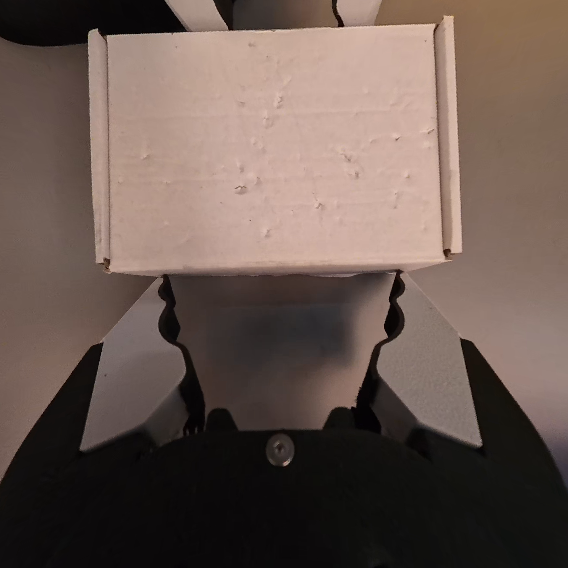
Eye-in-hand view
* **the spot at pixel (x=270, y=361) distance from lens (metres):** 0.15
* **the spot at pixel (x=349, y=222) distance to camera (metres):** 0.10
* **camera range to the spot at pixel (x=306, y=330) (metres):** 0.15
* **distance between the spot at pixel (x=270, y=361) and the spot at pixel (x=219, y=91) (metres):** 0.14
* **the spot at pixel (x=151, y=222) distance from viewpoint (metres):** 0.10
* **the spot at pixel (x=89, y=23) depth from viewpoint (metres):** 0.15
